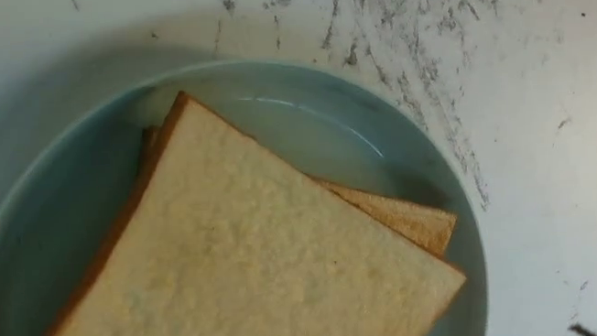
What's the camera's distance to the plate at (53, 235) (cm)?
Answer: 26.7 cm
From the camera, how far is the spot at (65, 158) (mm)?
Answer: 259 mm
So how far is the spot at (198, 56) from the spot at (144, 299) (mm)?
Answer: 85 mm
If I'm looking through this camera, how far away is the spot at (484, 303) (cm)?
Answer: 31.0 cm
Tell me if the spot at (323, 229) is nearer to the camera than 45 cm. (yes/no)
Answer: Yes
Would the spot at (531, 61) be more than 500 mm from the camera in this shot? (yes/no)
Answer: No
